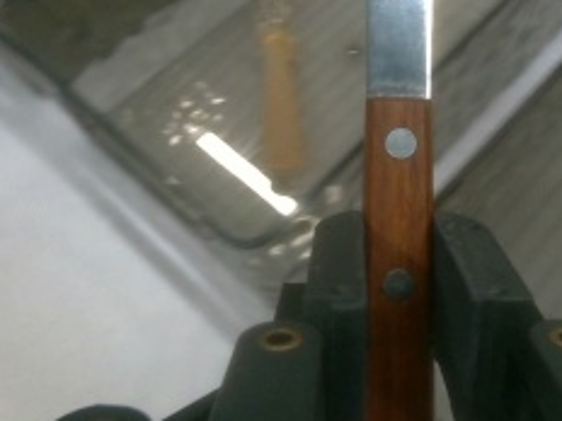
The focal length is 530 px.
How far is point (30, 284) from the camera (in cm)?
23.6
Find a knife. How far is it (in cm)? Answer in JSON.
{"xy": [398, 110], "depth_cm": 9.2}
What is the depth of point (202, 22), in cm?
29.1
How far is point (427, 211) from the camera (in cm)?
9.0
